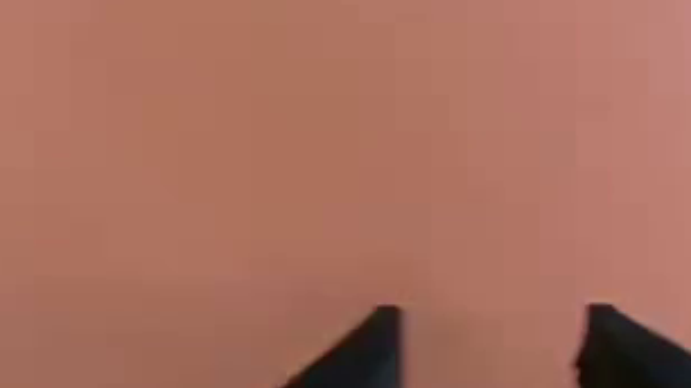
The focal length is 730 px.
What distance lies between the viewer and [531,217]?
11.7cm

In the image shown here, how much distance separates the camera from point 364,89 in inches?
5.09

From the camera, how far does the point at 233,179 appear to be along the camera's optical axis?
5.02 inches

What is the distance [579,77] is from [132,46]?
0.270ft

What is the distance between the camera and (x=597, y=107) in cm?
12.2

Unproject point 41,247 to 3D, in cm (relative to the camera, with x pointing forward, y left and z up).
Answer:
(13.0, 5.1, -0.9)

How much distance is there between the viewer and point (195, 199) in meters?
0.128

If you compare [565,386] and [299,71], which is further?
[299,71]

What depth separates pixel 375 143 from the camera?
0.125 meters

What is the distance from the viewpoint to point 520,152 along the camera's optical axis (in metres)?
0.121

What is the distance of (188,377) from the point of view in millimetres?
118

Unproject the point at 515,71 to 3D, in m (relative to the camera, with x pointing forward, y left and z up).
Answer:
(0.126, -0.030, 0.022)

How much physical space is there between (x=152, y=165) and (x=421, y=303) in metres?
0.053

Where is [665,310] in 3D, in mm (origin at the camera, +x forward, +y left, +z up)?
(109, -50, -18)

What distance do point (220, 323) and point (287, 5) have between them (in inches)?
2.36

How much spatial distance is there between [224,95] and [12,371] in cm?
5.8

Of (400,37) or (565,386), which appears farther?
(400,37)

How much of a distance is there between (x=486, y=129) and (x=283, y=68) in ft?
0.126

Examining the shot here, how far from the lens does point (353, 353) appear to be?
8.4 cm

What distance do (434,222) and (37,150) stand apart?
0.073 m

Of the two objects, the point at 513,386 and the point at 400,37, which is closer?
the point at 513,386
